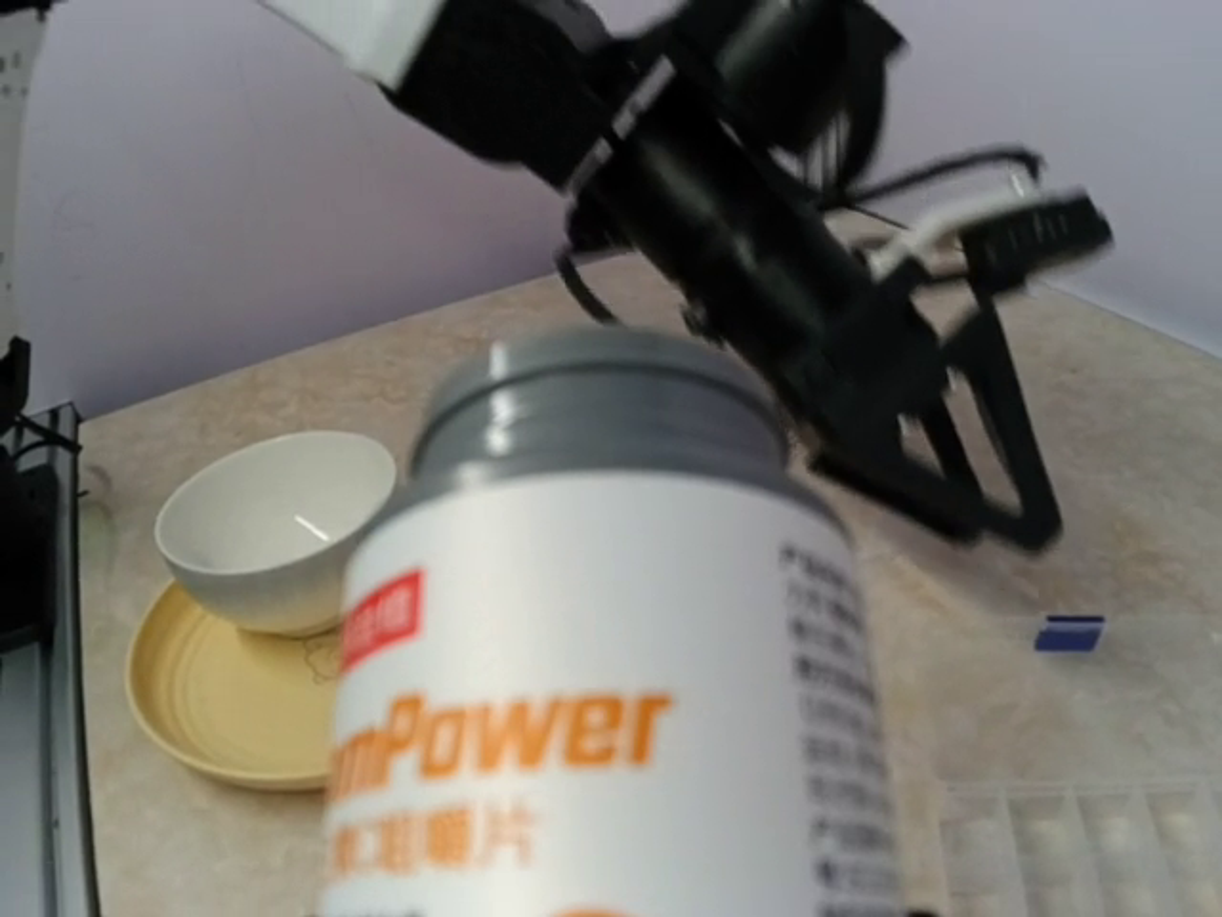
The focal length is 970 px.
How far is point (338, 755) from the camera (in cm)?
7.9
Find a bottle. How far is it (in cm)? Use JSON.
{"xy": [608, 715], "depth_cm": 6.6}
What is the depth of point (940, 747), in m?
0.361
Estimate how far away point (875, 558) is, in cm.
46.3
